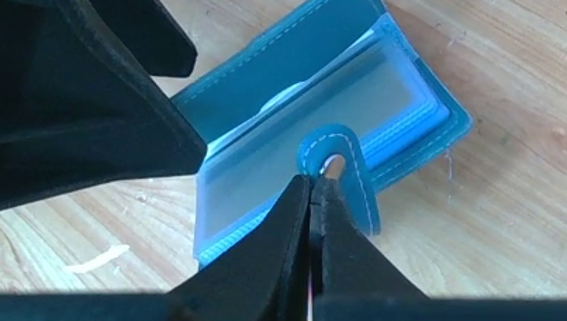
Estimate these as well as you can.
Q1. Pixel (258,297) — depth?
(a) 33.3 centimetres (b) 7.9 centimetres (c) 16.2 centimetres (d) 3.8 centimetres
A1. (b)

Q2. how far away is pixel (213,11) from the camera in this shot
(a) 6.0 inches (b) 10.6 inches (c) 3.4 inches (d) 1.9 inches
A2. (b)

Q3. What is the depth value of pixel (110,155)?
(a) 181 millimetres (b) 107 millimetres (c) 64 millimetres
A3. (a)

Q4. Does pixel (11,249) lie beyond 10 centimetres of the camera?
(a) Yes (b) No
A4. (a)

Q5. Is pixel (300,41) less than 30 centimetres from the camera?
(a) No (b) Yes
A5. (b)

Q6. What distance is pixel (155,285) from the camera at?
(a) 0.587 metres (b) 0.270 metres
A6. (b)

